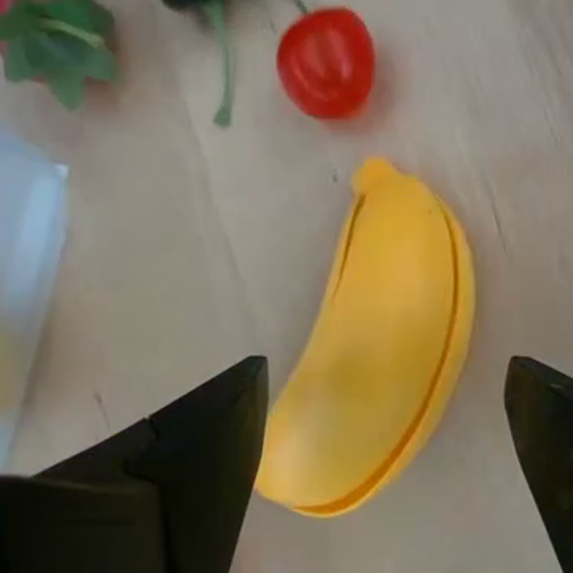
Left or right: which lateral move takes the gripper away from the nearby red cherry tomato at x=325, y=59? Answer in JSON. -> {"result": "right"}
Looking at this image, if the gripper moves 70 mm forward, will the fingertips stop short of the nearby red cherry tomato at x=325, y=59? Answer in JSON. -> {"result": false}
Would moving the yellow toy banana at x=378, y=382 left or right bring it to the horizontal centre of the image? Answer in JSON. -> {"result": "left"}
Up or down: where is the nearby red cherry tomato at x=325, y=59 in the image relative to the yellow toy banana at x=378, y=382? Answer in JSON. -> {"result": "up"}
